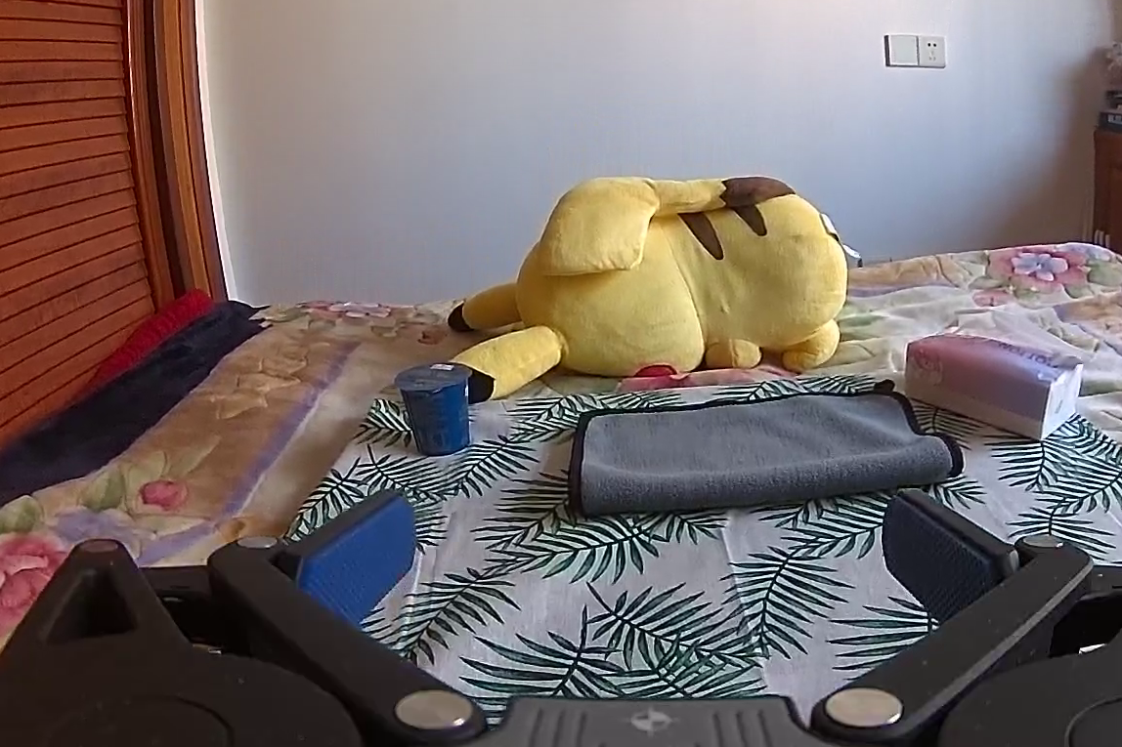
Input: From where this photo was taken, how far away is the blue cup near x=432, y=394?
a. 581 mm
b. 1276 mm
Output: a. 581 mm
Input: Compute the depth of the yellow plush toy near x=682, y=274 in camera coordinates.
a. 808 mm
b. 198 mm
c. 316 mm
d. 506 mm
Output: a. 808 mm
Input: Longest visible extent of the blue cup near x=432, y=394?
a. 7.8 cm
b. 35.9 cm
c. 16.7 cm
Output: a. 7.8 cm
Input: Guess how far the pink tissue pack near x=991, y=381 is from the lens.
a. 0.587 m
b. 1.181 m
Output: a. 0.587 m
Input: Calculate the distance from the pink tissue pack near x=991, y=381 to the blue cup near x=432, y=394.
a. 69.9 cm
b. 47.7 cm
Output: b. 47.7 cm
